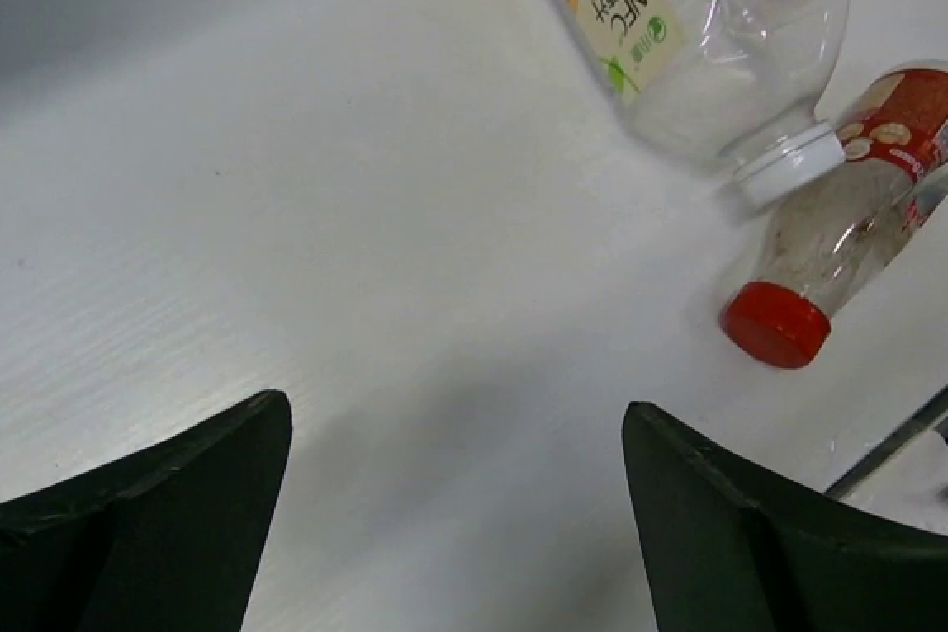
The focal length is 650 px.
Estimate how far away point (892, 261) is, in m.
0.32
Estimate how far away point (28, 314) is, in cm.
23.8
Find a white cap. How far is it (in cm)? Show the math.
Pixel: (803, 157)
Endpoints: (778, 146), (800, 186)
Size in pixels = √((800 − 778)² + (186 − 146)²) = 46 px
Actual size ≈ 1.8 cm
Depth = focal length × actual size / size in pixels = 650 × 1.8 / 46 = 25.4 cm
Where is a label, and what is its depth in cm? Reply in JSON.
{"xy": [628, 20], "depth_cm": 25.7}
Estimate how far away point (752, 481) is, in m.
0.09
